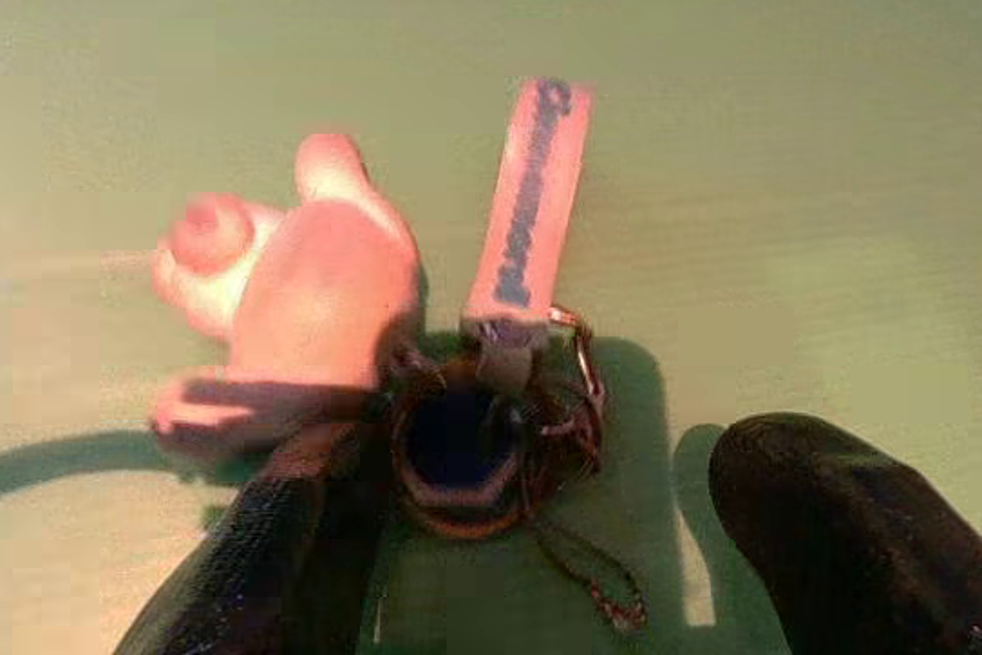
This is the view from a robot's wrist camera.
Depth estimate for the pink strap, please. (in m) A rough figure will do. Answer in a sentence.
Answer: It's roughly 0.12 m from the lens.
